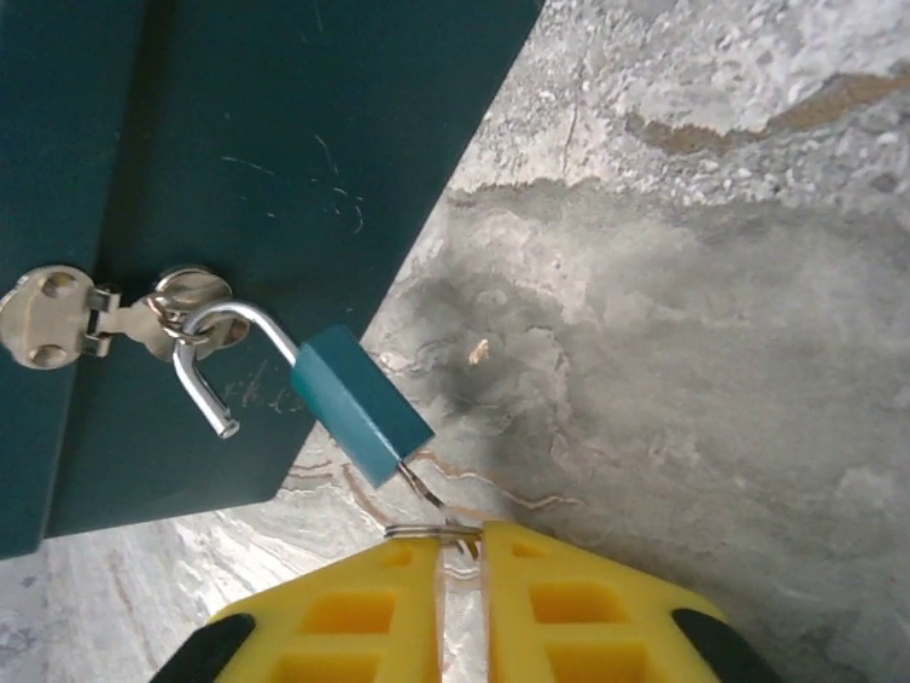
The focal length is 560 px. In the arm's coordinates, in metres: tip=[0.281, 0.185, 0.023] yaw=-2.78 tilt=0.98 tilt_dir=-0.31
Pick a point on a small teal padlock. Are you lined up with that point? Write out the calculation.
Small teal padlock: pixel (371, 420)
Spot straight below the gripper: (463, 552)
Error right in the image ≈ -0.004 m
Error up in the image ≈ 0.023 m
Image right, in the arm's axes = (cos(yaw), sin(yaw)) = (cos(-2.78), sin(-2.78)) = (-0.935, -0.354)
Image up, in the arm's axes = (-sin(yaw), cos(yaw)) = (0.354, -0.935)
Move = error right × image right + error up × image up = -0.004 × (-0.935, -0.354) + 0.023 × (0.354, -0.935) = (0.012, -0.020) m
New position = tip + move = (0.281, 0.185) + (0.012, -0.020) = (0.293, 0.165) m
Distance to move = √(0.012² + (-0.020)²) = 0.023 m
Lined up (within 0.02 m)? 0.023 ≥ 0.02, so no
